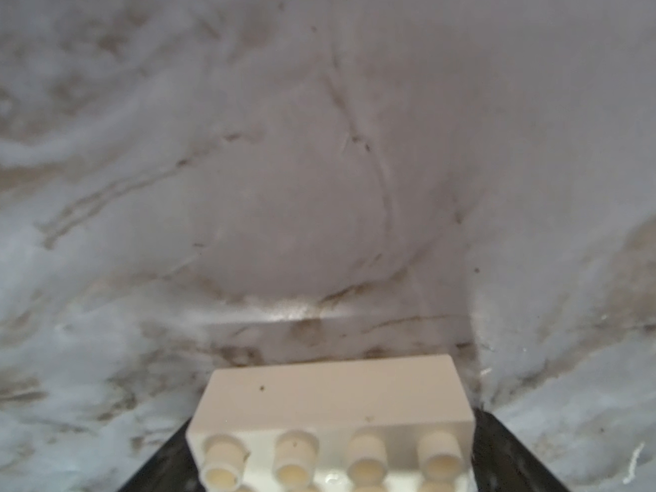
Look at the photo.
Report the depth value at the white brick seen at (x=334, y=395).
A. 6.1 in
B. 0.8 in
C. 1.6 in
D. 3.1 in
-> D. 3.1 in
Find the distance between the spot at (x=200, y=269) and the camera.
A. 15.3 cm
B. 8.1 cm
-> B. 8.1 cm
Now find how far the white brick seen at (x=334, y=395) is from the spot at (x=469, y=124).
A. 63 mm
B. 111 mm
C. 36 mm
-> A. 63 mm
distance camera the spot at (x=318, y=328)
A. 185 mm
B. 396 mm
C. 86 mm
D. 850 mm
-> C. 86 mm
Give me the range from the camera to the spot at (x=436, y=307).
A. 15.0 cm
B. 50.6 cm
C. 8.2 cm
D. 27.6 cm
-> C. 8.2 cm
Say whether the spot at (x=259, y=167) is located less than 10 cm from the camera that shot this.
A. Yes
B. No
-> A. Yes
